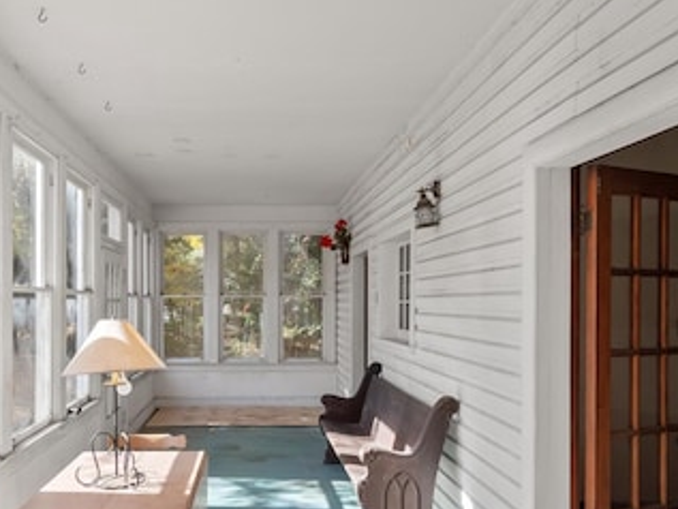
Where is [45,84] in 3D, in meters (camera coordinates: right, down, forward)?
(-1.83, -1.06, 4.12)

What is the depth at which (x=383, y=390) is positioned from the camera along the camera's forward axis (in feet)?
19.0

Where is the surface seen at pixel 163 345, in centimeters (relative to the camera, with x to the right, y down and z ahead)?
(-256, 132, 954)

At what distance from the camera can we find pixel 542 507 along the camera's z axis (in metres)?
2.92

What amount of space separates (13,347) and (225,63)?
2019 millimetres

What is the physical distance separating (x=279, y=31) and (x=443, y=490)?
115 inches

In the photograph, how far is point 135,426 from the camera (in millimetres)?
7599

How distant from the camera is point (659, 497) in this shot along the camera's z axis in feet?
10.0

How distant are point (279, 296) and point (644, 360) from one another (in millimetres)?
7081

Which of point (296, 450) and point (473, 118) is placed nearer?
point (473, 118)

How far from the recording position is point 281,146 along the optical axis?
20.3ft

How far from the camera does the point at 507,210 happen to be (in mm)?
3344

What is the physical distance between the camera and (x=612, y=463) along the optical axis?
2.98 meters

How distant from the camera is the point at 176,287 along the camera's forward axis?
9.64 metres

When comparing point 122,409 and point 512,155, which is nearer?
point 512,155

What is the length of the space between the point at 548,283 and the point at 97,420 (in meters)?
4.12

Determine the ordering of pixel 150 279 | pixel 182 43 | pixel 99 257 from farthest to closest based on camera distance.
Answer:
pixel 150 279 > pixel 99 257 > pixel 182 43

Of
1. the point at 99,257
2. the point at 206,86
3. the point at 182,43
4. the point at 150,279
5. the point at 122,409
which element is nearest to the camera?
the point at 182,43

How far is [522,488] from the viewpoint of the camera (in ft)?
9.95

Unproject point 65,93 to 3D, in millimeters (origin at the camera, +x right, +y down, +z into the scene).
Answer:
(-1797, -1053, 4331)

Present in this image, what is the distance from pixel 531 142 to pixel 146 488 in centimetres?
221

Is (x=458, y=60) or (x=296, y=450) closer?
(x=458, y=60)

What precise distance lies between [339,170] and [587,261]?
4588 mm
